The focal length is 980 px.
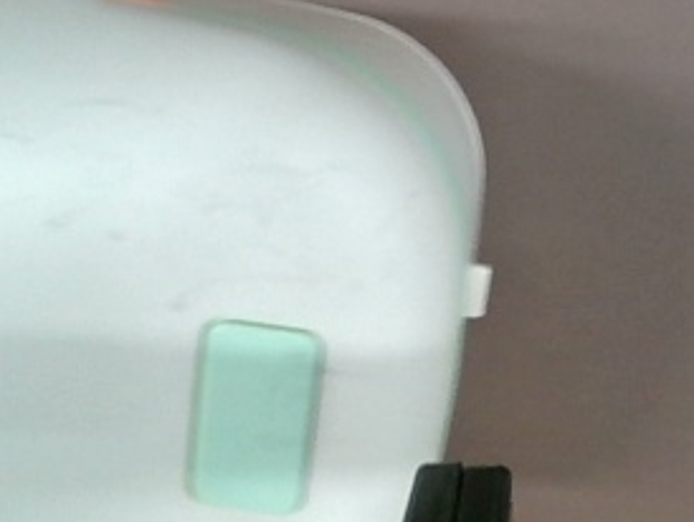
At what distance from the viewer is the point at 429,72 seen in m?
0.311

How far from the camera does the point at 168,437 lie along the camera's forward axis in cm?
22.5

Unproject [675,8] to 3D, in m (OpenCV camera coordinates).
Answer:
(0.123, -0.095, 0.350)

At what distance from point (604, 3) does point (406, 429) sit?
0.206 metres

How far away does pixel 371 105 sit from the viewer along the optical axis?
8.30 inches

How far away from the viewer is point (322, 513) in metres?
0.227

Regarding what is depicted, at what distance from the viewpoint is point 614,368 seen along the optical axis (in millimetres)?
395

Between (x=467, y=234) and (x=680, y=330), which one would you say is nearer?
(x=467, y=234)

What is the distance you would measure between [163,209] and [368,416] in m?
0.062

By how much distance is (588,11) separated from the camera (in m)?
0.357

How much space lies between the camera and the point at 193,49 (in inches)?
8.15

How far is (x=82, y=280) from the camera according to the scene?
217 millimetres

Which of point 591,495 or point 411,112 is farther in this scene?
point 591,495

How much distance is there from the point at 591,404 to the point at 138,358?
234 millimetres

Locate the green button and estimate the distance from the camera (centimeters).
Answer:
(259,419), 22.1 centimeters

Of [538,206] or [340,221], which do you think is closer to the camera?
[340,221]

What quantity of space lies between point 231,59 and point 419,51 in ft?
0.421

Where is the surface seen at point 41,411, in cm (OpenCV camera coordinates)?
(-6.4, 3.1, 22.8)
